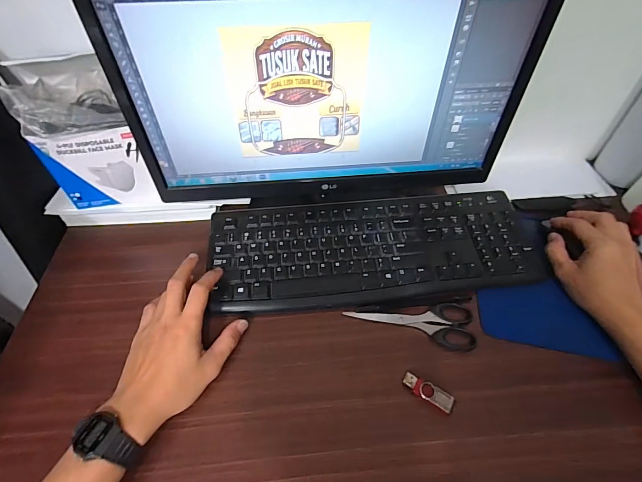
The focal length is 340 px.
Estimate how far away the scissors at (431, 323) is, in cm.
40.8
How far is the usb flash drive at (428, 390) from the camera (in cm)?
35.3
